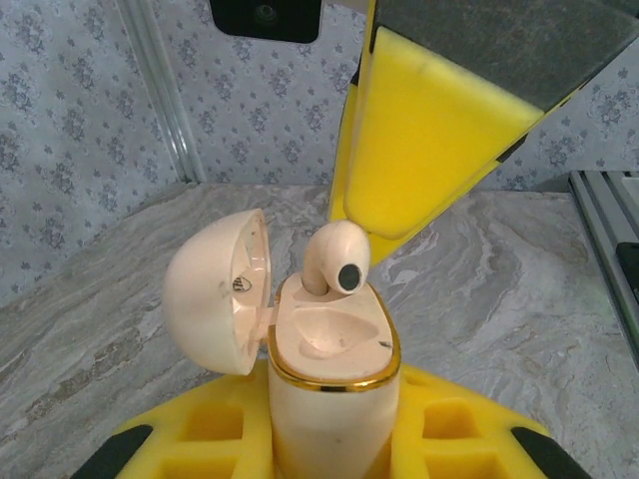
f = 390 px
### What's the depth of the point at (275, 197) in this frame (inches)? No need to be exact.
27 in

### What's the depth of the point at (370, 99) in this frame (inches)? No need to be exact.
3 in

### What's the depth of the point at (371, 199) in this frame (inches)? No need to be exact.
3 in

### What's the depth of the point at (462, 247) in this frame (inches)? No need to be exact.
19 in

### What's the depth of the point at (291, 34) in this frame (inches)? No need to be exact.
6 in

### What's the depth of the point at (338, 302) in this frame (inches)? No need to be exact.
3 in

